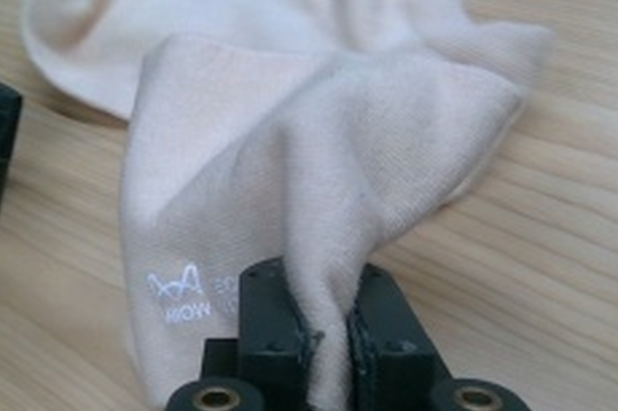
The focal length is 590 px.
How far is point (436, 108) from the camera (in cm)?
10.8
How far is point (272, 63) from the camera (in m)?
0.161
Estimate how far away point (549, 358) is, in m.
0.136
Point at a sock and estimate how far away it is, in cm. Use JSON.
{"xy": [108, 1], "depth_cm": 22.4}
